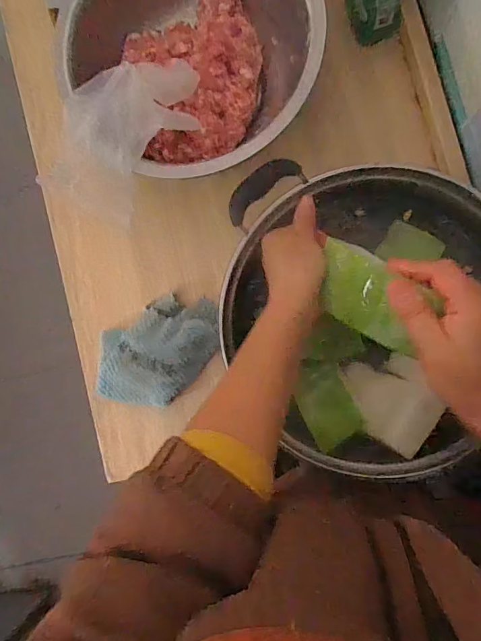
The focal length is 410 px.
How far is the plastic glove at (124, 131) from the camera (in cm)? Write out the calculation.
Edges: (180, 60), (75, 203)
Actual span ≈ 18.4 cm
Span in pixels = √((180 − 75)² + (203 − 60)²) = 177 px
Distance from the camera = focal length × actual span / span in pixels = 410 × 18.4 / 177 = 42.6 cm
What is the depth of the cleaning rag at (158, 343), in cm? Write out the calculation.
Edges: (100, 348), (219, 348)
Actual span ≈ 14.0 cm
Span in pixels = 219 − 100 = 119 px
Distance from the camera = focal length × actual span / span in pixels = 410 × 14.0 / 119 = 48.2 cm
